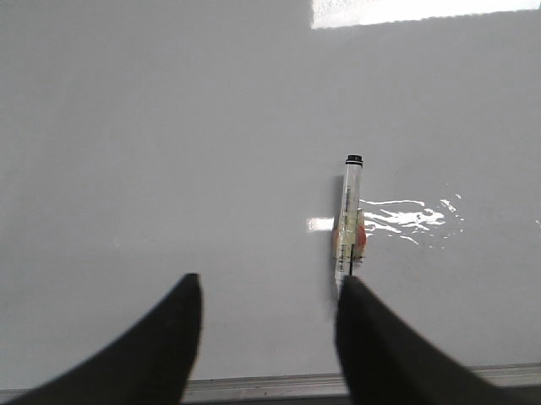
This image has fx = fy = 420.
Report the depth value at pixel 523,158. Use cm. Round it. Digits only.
40
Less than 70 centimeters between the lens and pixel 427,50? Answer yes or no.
yes
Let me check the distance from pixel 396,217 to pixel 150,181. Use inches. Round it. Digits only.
9
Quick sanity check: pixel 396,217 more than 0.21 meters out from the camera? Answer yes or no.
yes
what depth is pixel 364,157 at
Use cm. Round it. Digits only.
40
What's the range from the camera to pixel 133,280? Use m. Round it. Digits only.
0.39
